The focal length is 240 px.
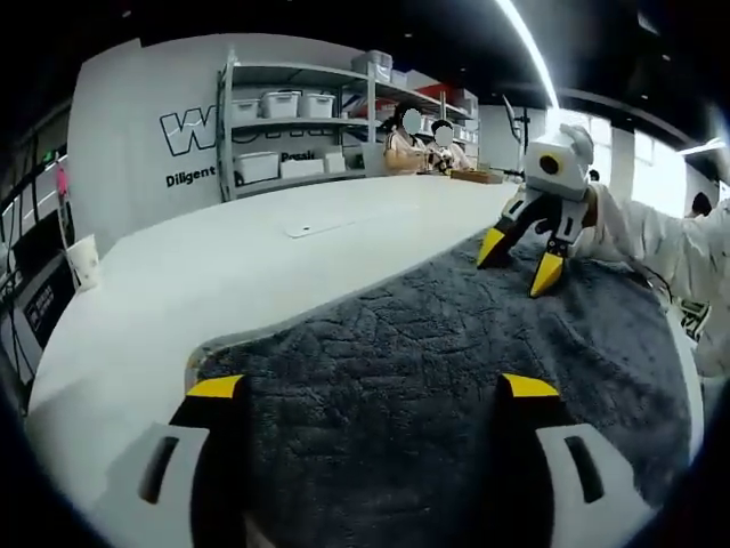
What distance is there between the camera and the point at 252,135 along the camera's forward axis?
2033 mm

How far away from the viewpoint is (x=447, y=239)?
31.4 centimetres

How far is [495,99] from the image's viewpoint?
160.12 inches

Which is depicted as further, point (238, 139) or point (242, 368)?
point (238, 139)

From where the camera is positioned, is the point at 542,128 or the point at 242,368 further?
the point at 542,128

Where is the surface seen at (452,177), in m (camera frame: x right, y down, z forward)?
(0.511, -0.594, 1.348)

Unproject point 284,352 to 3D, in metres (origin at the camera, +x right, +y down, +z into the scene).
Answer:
(-0.048, 0.044, 0.124)

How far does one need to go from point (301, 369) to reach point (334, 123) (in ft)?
8.486

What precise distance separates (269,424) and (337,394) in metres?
0.037

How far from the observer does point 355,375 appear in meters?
0.102

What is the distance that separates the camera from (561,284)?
196mm

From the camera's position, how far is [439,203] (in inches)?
21.67

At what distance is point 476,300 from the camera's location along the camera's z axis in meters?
0.180

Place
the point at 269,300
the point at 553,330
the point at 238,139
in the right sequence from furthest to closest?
the point at 238,139 → the point at 269,300 → the point at 553,330

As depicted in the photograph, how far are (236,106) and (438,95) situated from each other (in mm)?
4072

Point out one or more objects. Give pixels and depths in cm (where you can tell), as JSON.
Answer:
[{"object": "white table", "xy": [228, 263], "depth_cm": 25.8}, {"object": "dark grey fluffy towel", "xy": [434, 331], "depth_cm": 14.9}, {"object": "paper cup", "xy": [82, 260]}]

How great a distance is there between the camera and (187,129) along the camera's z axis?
4.978ft

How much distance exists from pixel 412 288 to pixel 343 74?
268.1 cm
